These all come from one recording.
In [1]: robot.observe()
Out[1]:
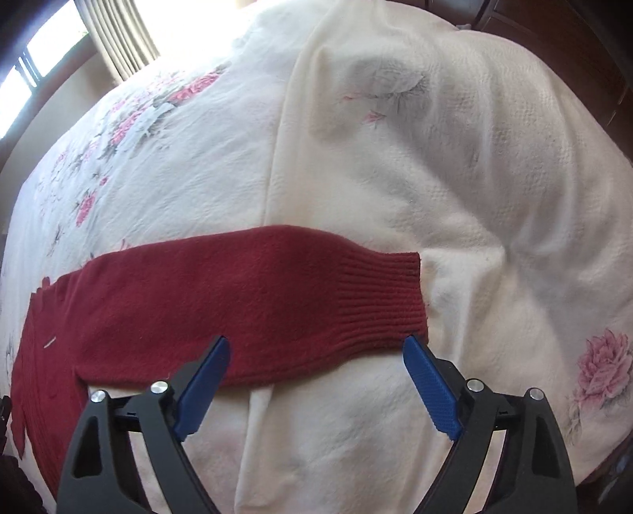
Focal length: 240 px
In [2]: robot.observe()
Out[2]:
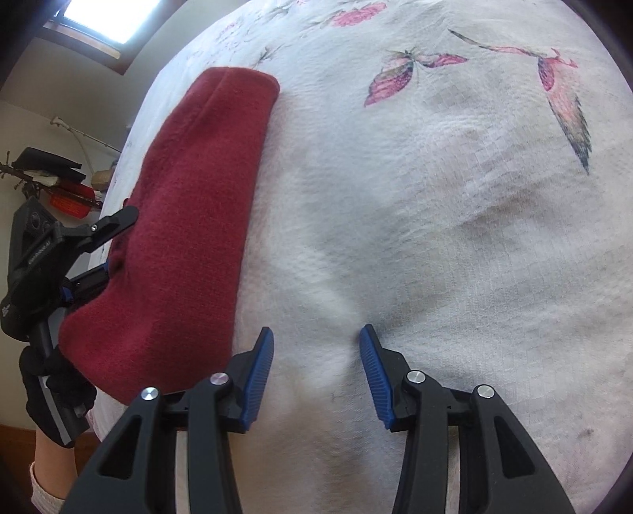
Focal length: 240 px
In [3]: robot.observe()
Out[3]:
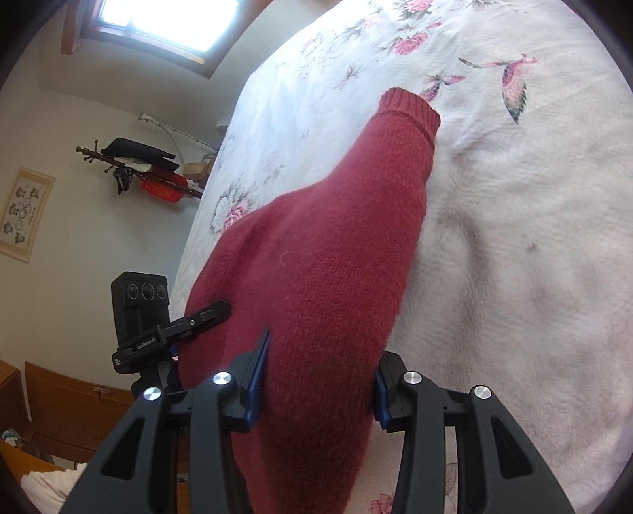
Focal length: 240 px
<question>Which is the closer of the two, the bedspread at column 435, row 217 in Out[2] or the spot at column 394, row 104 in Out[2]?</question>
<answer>bedspread at column 435, row 217 in Out[2]</answer>
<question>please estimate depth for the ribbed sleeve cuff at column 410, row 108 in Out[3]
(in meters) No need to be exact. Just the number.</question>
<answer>0.14</answer>
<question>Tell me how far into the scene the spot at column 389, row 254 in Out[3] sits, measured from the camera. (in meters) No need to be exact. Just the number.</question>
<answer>0.11</answer>
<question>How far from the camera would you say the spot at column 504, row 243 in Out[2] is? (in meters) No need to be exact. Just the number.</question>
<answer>0.08</answer>
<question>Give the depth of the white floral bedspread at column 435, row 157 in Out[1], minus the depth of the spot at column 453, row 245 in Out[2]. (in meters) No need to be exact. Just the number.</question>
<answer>0.10</answer>
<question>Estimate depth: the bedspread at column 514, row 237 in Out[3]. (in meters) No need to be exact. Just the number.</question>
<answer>0.12</answer>
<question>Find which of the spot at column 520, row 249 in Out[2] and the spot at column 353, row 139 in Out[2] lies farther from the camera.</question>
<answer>spot at column 353, row 139 in Out[2]</answer>
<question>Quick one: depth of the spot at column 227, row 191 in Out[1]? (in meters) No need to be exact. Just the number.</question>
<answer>0.22</answer>
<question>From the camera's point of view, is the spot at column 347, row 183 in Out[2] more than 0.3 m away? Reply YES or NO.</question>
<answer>NO.</answer>
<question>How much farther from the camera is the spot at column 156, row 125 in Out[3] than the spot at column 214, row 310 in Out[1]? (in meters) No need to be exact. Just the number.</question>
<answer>1.65</answer>
